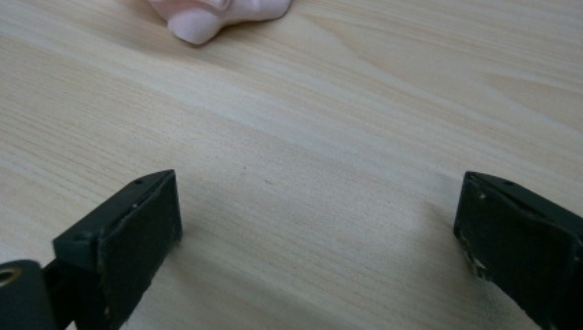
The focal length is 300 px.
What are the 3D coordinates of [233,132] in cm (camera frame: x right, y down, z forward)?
(-2.3, -1.2, 11.7)

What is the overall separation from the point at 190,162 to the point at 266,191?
31mm

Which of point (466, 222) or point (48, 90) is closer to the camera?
point (466, 222)

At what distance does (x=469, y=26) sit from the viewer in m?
0.145

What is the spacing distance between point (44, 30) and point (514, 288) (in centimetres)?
20.7

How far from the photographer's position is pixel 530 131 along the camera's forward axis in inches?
4.63

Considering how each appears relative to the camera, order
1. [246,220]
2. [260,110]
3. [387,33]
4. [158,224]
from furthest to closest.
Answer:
[387,33] > [260,110] > [246,220] > [158,224]

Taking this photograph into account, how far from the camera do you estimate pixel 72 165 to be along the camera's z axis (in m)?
0.110

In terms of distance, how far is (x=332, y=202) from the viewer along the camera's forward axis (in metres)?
0.104

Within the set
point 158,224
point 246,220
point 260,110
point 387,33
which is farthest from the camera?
point 387,33

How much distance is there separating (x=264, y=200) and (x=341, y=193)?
27 mm

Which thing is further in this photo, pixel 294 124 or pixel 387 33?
pixel 387 33

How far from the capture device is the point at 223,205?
10.3cm

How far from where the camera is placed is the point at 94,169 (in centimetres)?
10.9

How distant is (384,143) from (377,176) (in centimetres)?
1.5

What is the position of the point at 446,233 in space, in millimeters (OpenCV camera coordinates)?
(52, 23, 99)

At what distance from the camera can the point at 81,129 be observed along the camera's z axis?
0.384ft

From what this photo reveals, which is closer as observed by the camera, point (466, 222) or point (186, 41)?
point (466, 222)

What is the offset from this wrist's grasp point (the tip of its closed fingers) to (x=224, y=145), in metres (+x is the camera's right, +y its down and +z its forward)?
(-0.034, -0.014, 0.002)

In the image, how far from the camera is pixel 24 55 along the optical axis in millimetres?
135

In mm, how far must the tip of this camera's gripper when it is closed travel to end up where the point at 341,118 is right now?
28

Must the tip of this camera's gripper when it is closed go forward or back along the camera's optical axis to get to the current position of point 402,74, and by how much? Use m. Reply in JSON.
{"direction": "forward", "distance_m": 0.019}

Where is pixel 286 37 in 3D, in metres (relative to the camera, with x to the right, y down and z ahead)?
(-0.002, -0.060, 0.141)

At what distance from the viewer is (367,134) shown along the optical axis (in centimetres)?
11.7

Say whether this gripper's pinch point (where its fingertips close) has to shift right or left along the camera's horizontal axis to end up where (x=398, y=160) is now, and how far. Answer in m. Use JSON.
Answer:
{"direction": "right", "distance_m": 0.031}

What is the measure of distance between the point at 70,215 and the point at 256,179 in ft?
0.211

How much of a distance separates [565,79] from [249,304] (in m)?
0.160
